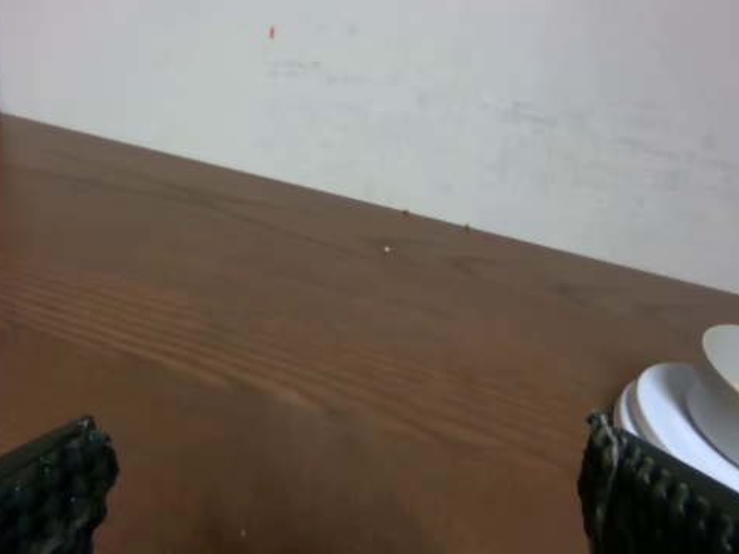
nearest to cam (the spot at pixel 494,90|the spot at pixel 478,519): The spot at pixel 478,519
nearest to cam (the spot at pixel 397,106|the spot at pixel 513,517): The spot at pixel 513,517
nearest to cam (the spot at pixel 2,113|the spot at pixel 26,476): The spot at pixel 26,476
depth of the spot at pixel 217,59: 21.8 inches
Euclidean the spot at pixel 513,517–the spot at pixel 26,476: 10.5 inches
